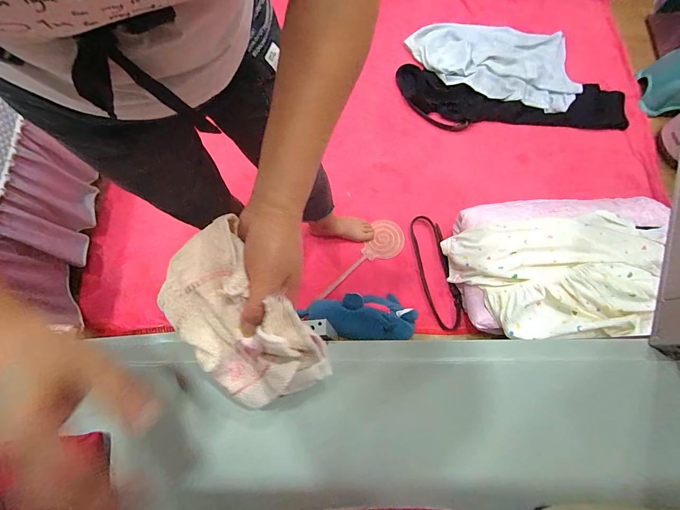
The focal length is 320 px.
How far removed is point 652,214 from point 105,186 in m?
1.850

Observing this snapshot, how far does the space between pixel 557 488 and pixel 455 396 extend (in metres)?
0.125

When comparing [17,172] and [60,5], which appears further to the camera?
[17,172]

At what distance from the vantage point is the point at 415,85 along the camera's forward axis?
1354 mm

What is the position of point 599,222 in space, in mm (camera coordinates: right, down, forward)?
(741, -94, 920)

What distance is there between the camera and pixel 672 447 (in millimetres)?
331

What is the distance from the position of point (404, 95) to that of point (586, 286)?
996 mm

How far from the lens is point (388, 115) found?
4.433 feet

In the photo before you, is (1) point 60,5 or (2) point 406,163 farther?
(2) point 406,163

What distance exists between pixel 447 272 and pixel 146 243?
1113 mm

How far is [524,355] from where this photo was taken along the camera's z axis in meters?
0.375

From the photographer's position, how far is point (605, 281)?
834mm

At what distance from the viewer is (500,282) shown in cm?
91.7

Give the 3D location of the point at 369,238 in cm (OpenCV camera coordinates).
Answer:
(10.8, -6.0, 119.1)

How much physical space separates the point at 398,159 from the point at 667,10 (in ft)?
4.728

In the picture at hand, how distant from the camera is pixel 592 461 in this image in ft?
1.107

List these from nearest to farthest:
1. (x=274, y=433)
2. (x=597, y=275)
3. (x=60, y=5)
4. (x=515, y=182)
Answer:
(x=60, y=5) < (x=274, y=433) < (x=597, y=275) < (x=515, y=182)

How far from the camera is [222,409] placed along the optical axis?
1.166 feet

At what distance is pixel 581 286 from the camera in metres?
0.852

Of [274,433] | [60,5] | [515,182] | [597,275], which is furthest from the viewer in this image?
[515,182]

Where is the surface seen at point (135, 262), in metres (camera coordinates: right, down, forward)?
(-0.749, 0.028, 1.182)

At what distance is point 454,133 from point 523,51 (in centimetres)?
48.3

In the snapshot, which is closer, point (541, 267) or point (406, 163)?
point (541, 267)
